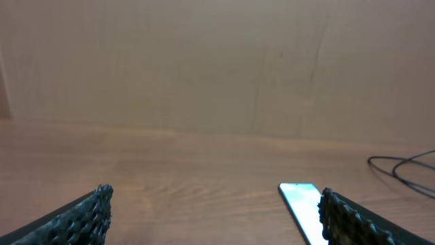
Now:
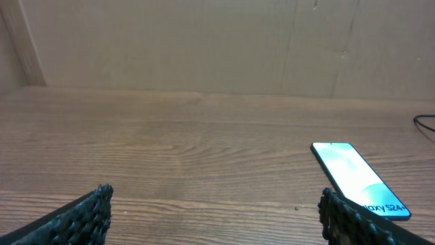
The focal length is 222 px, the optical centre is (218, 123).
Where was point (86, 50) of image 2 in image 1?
[61, 86]
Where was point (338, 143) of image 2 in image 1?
[303, 184]
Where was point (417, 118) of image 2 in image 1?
[370, 160]
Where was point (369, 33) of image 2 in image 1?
[326, 83]
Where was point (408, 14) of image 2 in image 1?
[355, 70]
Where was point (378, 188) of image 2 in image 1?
hidden
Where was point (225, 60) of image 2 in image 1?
[200, 101]
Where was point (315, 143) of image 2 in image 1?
[281, 184]
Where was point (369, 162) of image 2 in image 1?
hidden
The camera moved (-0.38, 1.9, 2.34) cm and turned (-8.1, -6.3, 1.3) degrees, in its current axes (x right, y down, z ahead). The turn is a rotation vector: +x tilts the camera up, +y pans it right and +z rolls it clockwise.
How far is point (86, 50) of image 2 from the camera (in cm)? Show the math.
In image 1: (61, 86)
Lens distortion: small
With the camera's turn undone = (61, 86) rotated by (8.1, 6.3, -1.3) degrees = (90, 60)
Parallax in y = 60 - 50 = 10 px
Pixels from centre = 60 - 123 = -63 px
Depth = (focal length * move down - pixels from centre * move ahead) / parallax = (222 * 1.9 - (-63) * 2.34) / 10 = (421.8 - (-147.42)) / 10 = 569.22 / 10 = 56.9 cm
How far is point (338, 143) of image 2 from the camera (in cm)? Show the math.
In image 1: (303, 184)
Lens distortion: small
With the camera's turn undone = (303, 184) rotated by (8.1, 6.3, -1.3) degrees = (331, 151)
Parallax in y = 151 - 143 = 8 px, too small to triangulate
Depth: about 40.9 cm
